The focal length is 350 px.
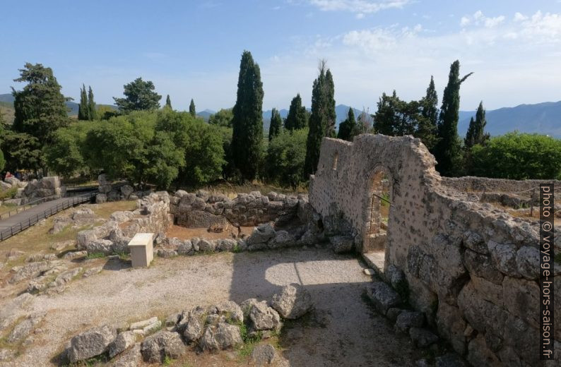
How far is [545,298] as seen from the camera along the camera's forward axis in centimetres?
461

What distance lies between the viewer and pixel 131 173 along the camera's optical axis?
2211cm

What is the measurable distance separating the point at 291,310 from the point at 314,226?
7911 millimetres

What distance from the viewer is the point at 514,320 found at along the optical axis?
5.16 metres

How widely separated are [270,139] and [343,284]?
27.5m

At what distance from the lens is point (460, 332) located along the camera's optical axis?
636 cm

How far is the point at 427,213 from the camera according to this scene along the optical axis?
779 cm

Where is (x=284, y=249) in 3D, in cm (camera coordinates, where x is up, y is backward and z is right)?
(-234, -1223, 14)

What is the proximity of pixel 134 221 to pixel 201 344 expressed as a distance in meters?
9.27

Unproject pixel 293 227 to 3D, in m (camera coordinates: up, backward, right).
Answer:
(-2.35, -18.38, 0.69)

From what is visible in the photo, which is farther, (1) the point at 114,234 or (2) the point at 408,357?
(1) the point at 114,234

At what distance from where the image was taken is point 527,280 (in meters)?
4.91

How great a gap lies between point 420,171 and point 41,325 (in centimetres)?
920

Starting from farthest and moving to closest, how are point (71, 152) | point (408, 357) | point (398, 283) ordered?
point (71, 152)
point (398, 283)
point (408, 357)

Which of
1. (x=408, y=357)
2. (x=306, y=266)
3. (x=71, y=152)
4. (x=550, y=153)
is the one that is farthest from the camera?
(x=71, y=152)

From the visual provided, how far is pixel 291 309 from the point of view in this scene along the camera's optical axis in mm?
7559

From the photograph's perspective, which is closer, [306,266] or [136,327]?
[136,327]

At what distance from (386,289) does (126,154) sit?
18.1m

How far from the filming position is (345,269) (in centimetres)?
1041

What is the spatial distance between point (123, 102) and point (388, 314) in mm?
47906

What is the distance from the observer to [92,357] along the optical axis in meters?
6.46

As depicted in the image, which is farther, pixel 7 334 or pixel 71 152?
pixel 71 152

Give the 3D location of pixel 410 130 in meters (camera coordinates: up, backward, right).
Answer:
(4.36, -28.66, 10.80)
